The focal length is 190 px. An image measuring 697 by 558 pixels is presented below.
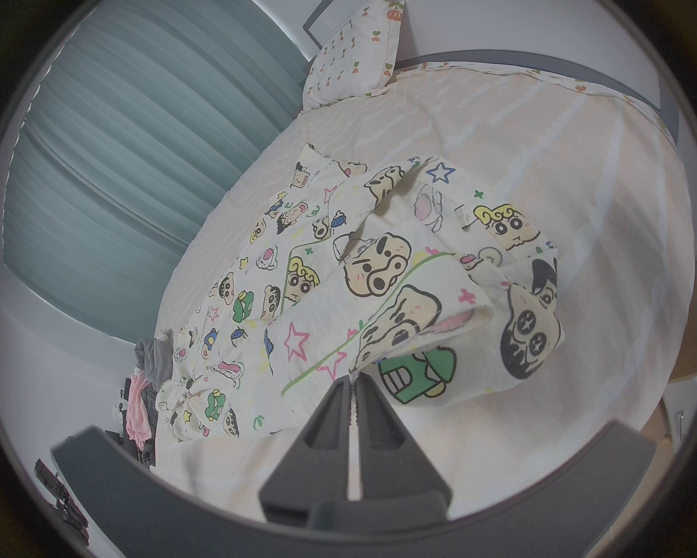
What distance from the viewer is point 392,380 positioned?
9.7cm

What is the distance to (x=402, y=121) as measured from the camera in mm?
242

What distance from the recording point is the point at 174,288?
2.677 ft

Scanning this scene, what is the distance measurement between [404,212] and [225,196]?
113.9 centimetres

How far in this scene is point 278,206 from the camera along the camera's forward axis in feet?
1.021

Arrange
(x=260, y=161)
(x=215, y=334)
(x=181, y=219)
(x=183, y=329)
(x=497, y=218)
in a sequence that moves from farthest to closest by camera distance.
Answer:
1. (x=181, y=219)
2. (x=260, y=161)
3. (x=183, y=329)
4. (x=215, y=334)
5. (x=497, y=218)

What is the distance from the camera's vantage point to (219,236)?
544 mm

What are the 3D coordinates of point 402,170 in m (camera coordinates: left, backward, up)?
(-0.051, -0.157, 0.101)

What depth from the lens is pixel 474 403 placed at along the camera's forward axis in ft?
0.277

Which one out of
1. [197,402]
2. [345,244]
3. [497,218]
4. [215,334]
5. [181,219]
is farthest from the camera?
[181,219]

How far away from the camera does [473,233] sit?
0.392ft

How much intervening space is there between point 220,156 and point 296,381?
61.86 inches

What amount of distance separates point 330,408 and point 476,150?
24.0 cm

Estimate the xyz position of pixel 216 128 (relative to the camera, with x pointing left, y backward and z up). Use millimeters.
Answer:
(893, -889, 1021)

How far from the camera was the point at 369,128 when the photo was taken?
0.282 metres

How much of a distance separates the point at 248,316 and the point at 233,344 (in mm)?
52

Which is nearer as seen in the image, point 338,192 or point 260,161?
point 338,192

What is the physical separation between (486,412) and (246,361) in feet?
0.695

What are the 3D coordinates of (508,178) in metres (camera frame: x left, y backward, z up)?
(-0.139, -0.120, 0.087)

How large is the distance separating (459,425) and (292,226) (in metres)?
0.271

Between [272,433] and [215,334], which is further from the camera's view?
[215,334]

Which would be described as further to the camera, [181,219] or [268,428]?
[181,219]

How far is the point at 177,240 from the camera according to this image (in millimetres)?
1194
